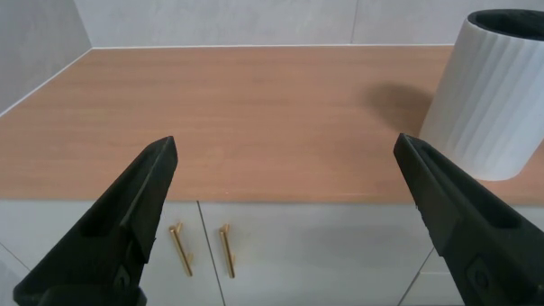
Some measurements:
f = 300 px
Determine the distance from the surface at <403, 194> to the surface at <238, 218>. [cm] 25.1 cm
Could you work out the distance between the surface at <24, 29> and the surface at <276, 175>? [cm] 68.8 cm
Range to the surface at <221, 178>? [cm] 44.3 cm
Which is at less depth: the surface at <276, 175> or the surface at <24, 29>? the surface at <276, 175>
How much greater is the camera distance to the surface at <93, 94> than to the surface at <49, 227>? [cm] 16.6 cm
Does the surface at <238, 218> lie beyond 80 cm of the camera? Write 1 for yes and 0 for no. 0
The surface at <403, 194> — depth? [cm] 42.2 cm
